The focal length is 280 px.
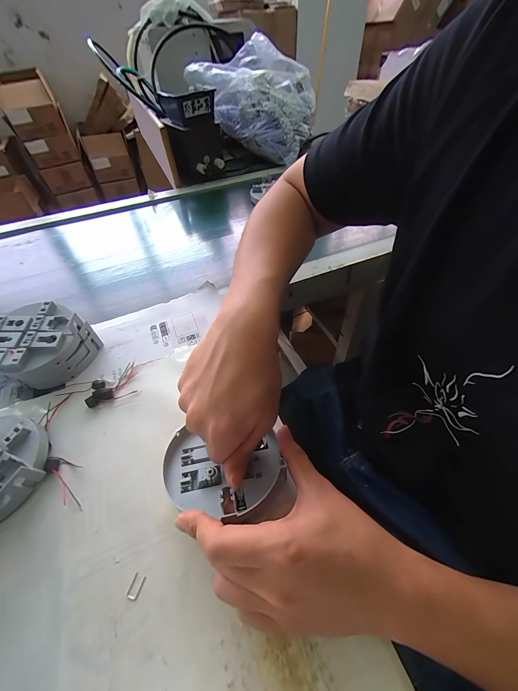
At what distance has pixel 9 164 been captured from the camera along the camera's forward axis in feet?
5.88

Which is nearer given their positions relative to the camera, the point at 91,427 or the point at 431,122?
the point at 431,122

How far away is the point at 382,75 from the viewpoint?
1.39 meters

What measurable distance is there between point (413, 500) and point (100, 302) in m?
1.12

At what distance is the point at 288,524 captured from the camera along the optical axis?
0.610ft

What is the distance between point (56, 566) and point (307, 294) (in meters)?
0.44

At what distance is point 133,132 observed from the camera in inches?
81.93

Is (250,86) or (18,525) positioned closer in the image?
(18,525)

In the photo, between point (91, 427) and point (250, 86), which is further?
point (250, 86)

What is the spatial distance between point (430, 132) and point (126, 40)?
1.25 meters

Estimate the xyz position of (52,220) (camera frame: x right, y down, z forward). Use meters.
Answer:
(-0.481, -0.291, 0.654)

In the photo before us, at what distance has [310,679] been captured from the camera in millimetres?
185

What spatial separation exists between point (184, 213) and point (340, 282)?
0.43m

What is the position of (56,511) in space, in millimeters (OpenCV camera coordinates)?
(-183, 150, 254)

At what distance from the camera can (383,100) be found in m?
0.24

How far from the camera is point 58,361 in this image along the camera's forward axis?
32.2 centimetres

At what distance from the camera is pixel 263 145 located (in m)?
0.77

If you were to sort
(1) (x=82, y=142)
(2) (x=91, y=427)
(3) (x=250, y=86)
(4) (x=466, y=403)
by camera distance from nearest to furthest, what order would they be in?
(4) (x=466, y=403) < (2) (x=91, y=427) < (3) (x=250, y=86) < (1) (x=82, y=142)

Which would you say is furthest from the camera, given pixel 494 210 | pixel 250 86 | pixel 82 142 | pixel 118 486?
pixel 82 142

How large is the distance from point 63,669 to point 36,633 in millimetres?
32

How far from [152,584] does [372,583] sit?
0.543 ft

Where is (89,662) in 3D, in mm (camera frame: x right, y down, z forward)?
(-117, 220, 194)

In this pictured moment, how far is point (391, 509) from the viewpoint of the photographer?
32.7cm
